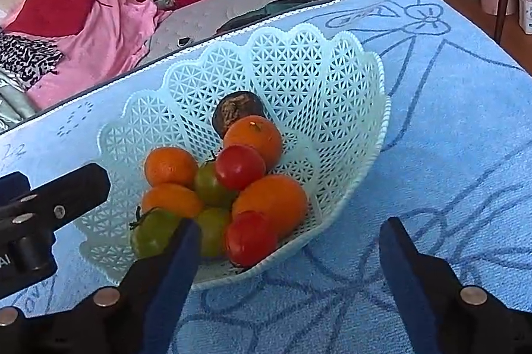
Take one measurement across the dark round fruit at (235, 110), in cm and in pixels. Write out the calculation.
Real span ≈ 4.1 cm
Endpoints: (212, 123), (259, 98)
Span in the image = sqrt((259 - 212)^2 + (123 - 98)^2) = 53 px
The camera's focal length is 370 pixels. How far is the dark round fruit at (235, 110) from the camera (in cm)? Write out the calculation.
Depth = focal length * real span / span in the image = 370 * 4.1 / 53 = 28.6 cm
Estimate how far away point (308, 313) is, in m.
0.165
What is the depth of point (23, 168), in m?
0.377
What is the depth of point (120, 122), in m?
0.276
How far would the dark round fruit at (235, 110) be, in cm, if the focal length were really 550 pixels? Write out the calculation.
Depth = focal length * real span / span in the image = 550 * 4.1 / 53 = 42.5 cm
